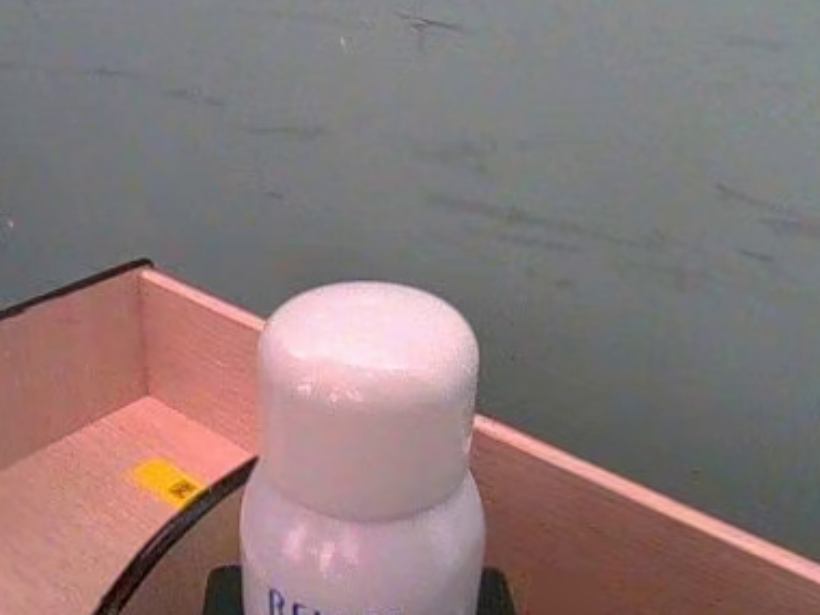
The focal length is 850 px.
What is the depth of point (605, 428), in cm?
30.6
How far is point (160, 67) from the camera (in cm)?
37.5
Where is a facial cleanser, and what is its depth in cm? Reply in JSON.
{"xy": [363, 458], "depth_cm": 11.3}
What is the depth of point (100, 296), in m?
0.301
